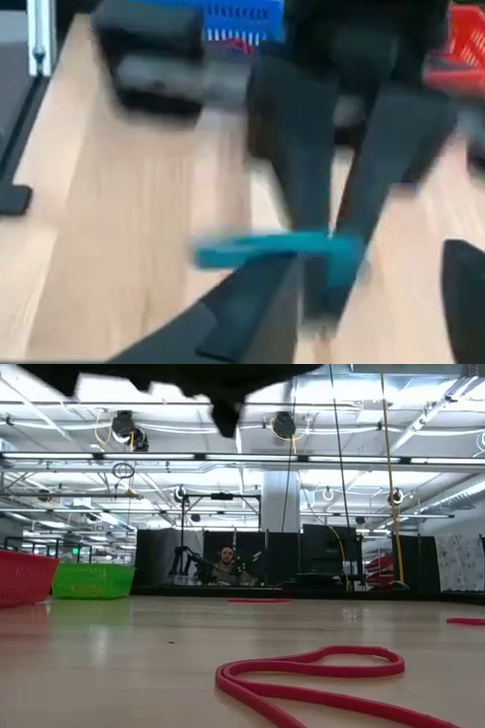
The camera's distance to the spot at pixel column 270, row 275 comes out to 8.4cm.
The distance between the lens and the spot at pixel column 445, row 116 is 17.2cm.
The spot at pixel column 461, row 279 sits 8.7cm from the camera.
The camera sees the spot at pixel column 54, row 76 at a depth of 52.3cm.
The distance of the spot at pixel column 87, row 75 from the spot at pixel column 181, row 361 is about 50.1cm.
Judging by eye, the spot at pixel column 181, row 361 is 6.0cm from the camera.
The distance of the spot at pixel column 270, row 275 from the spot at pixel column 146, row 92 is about 14.8cm.
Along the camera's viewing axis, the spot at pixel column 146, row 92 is 21.7cm out.
